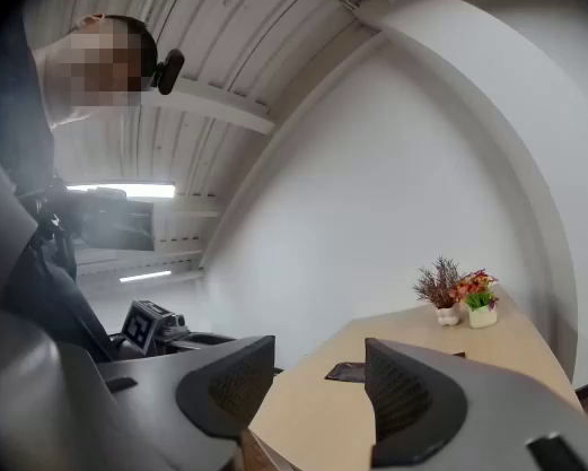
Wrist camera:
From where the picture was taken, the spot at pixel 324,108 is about 130.5 cm away.
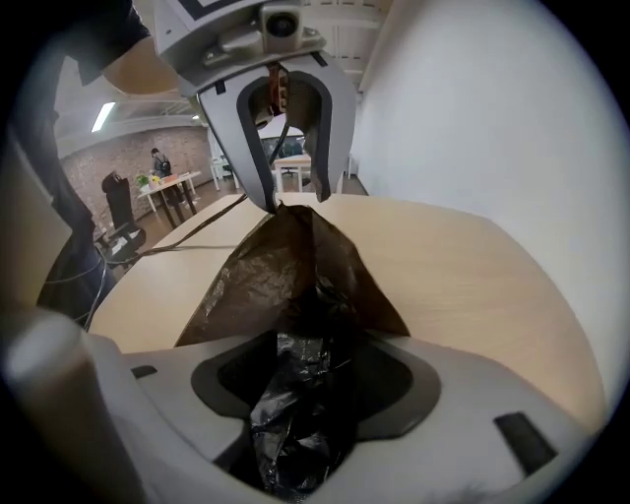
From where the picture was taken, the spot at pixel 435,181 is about 76.1 cm away.
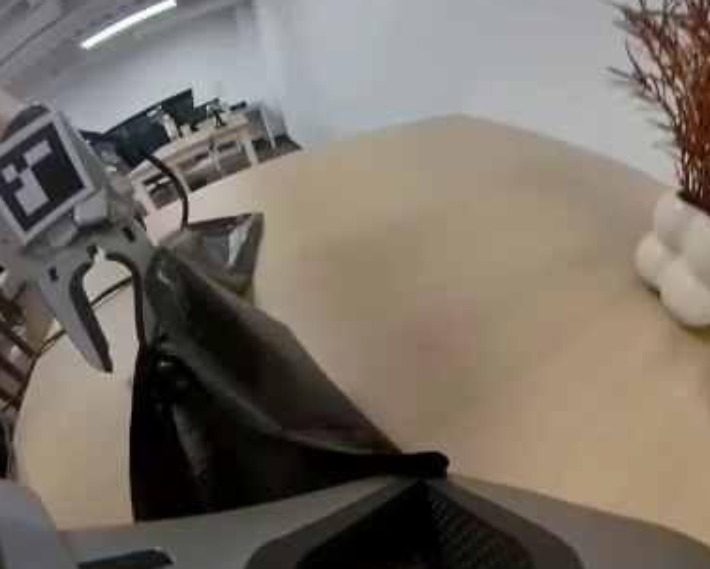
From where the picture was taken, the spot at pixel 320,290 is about 24.7 cm away.
